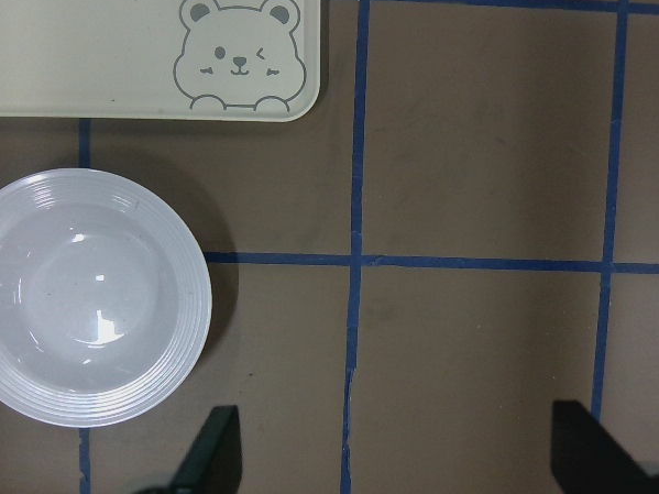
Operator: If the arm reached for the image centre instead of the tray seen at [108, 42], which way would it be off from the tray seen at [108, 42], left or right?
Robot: right
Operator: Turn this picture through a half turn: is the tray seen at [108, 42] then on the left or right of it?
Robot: right
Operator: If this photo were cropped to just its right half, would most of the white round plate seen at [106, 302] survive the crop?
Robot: no
